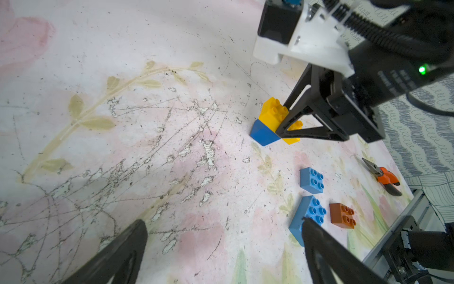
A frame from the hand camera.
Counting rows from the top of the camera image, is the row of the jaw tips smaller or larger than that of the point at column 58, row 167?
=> The row number is larger for the jaw tips.
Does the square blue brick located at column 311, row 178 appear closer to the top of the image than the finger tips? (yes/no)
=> Yes.
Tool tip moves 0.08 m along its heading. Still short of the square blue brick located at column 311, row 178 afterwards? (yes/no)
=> Yes.
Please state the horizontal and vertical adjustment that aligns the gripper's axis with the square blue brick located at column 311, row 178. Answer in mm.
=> It's 148 mm right and 90 mm down.
